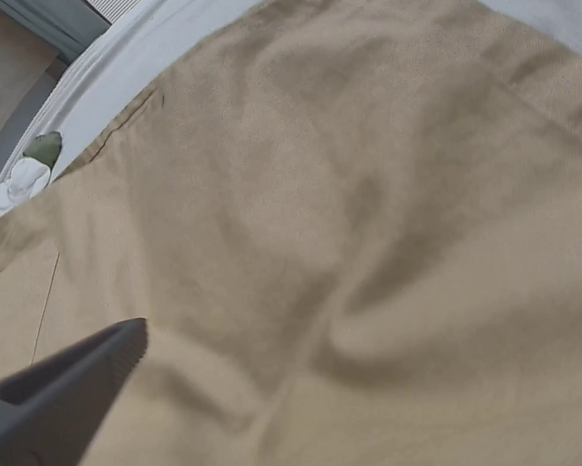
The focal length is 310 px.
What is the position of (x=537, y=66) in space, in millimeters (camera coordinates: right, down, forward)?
(76, -46, 69)

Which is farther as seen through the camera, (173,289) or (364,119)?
(173,289)

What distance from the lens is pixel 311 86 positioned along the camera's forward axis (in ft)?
0.393

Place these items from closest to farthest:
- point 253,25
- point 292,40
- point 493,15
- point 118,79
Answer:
point 493,15 < point 292,40 < point 253,25 < point 118,79

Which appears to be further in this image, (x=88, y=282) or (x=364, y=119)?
(x=88, y=282)

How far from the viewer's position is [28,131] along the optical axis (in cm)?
70.9

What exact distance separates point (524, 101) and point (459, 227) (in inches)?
1.69

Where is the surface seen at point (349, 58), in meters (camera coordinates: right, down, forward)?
(0.025, -0.070, 0.111)

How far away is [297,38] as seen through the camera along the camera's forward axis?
135 mm

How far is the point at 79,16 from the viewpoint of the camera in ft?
2.700

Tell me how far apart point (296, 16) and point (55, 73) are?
1.403 metres

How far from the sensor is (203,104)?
0.158m

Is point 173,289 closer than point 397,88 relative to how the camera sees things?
No

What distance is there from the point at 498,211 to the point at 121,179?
0.194m

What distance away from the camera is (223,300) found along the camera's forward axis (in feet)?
0.358

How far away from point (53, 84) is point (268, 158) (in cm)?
144.8

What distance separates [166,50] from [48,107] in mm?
752

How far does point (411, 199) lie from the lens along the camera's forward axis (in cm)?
8.2

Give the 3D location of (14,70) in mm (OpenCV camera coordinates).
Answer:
(-1046, -558, 773)

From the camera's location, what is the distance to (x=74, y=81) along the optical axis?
1.912ft

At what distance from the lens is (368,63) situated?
0.345ft

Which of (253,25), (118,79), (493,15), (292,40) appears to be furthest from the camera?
(118,79)

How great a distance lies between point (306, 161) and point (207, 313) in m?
0.066
